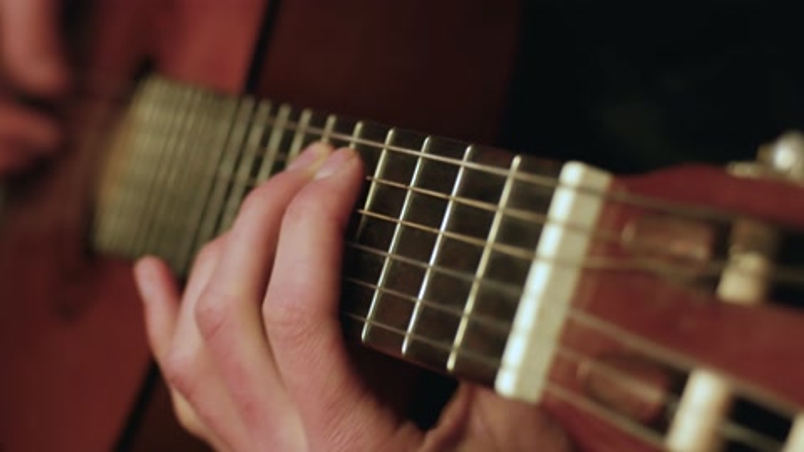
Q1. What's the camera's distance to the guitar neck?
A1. 24 inches

